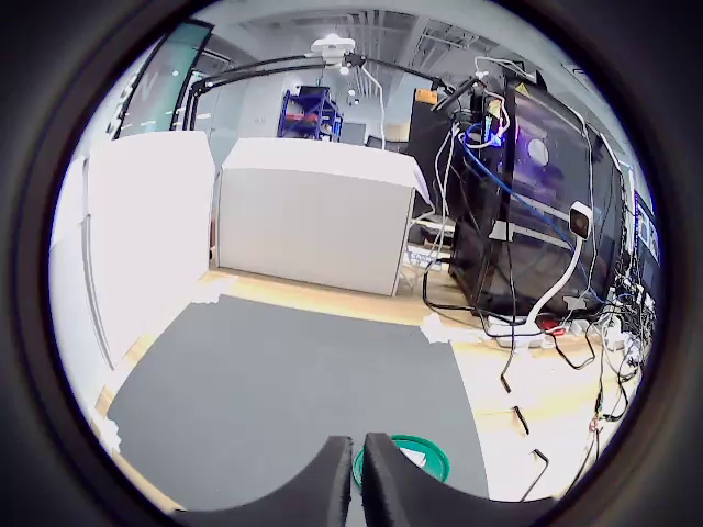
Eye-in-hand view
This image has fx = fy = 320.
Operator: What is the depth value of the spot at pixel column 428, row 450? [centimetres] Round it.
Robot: 23 cm
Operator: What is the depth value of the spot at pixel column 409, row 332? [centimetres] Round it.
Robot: 44 cm
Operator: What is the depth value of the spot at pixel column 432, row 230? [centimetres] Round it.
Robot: 92 cm
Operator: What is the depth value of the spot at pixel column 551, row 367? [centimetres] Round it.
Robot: 36 cm
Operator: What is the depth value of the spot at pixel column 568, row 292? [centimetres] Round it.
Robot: 49 cm
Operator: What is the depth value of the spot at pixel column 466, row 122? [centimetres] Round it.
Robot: 52 cm
